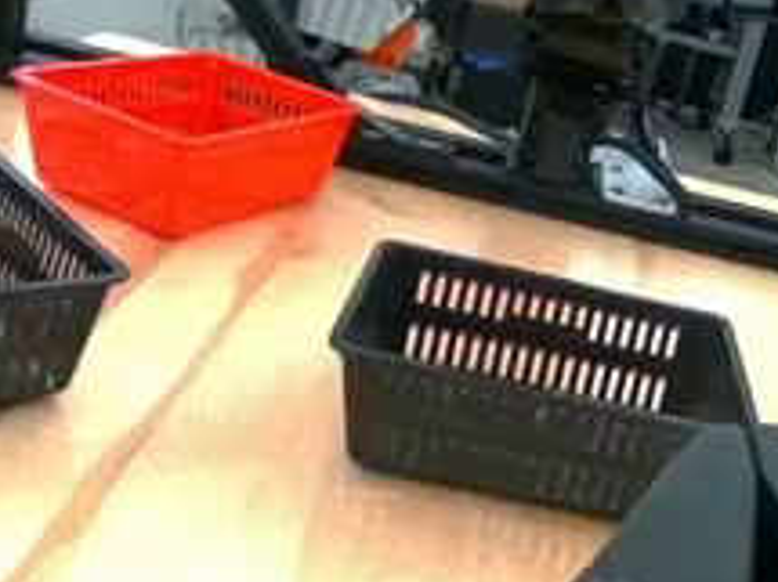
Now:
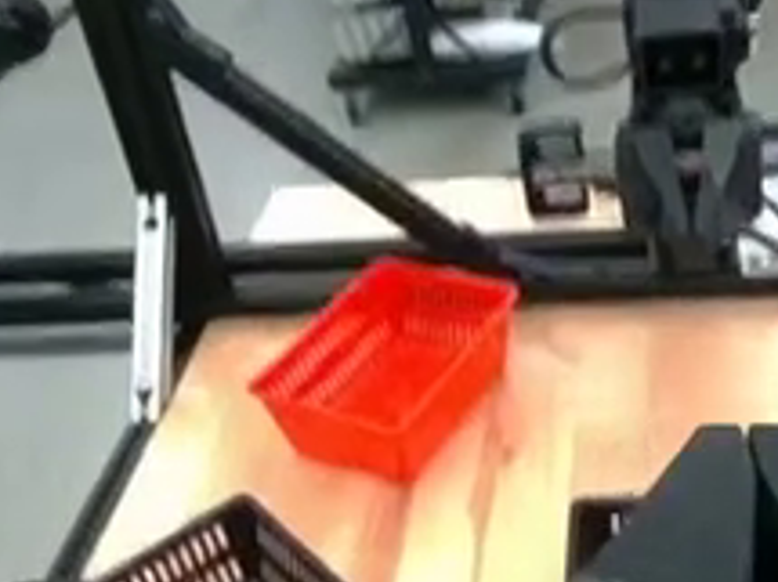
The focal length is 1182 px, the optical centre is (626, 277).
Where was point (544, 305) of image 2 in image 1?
[376, 176]
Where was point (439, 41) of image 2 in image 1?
hidden
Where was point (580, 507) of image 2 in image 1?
[388, 252]
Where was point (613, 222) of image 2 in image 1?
[472, 132]
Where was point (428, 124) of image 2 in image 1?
hidden
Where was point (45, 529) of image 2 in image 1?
out of view
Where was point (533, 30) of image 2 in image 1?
hidden
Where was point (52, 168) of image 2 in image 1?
out of view
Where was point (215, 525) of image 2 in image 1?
out of view
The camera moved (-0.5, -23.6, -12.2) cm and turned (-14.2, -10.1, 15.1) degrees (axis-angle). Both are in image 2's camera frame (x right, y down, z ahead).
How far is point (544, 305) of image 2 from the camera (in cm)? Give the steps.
Same point in image 1: (376, 176)
Lens distortion: small
With the camera's turn undone = (376, 176) rotated by (14.2, 10.1, -15.1) degrees = (523, -78)
Disparity in y = -78 − 305 = -383 px
Pixels from centre = -78 − 277 = -355 px
Depth = (focal length × move down − pixels from centre × move ahead) ÷ disparity = (1182 × (-23.6) − (-355) × (-12.2)) ÷ (-383) = (-27895.2 − 4331) ÷ (-383) = -32226.2 ÷ (-383) = 84.1 cm
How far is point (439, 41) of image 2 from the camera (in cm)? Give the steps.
Same point in image 1: hidden, so can't triangulate
Depth by eye ≈ 277.9 cm
